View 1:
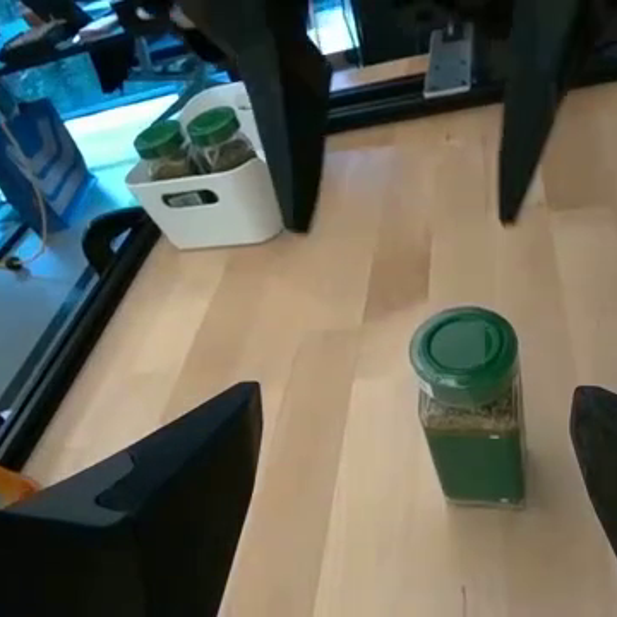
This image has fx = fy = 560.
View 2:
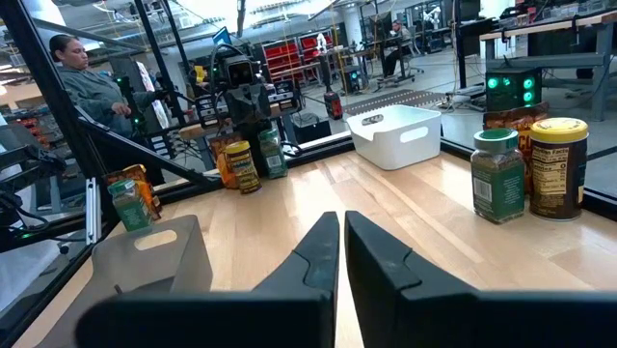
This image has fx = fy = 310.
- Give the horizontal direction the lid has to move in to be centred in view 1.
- Right.
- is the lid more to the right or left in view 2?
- Right.
